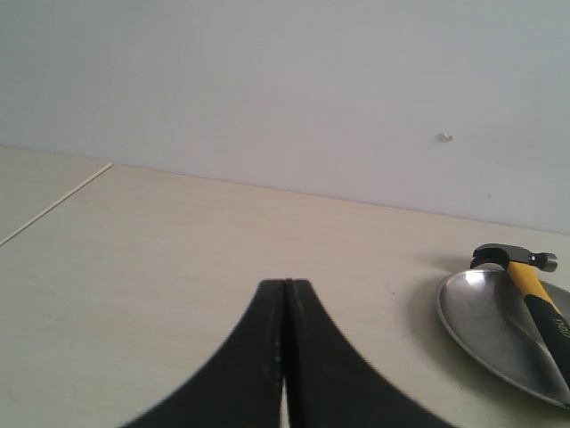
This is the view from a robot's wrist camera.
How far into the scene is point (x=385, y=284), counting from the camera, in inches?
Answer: approximately 20.0in
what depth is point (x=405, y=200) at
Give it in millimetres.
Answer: approximately 698mm
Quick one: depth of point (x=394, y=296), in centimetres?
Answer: approximately 48.9cm
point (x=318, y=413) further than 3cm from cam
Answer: yes
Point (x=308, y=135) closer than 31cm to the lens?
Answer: no
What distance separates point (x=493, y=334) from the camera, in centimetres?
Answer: approximately 42.7cm
